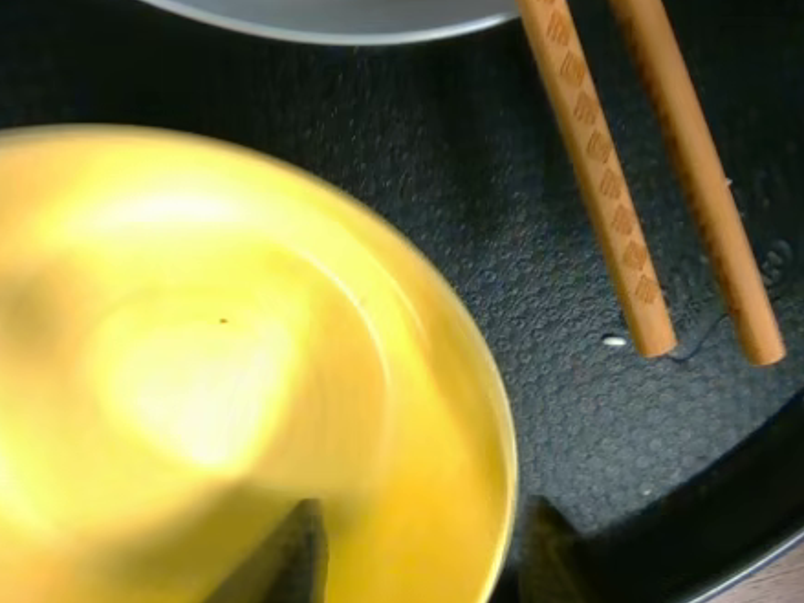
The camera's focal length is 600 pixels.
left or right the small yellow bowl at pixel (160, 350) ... Left
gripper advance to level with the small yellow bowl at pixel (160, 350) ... 3.9cm
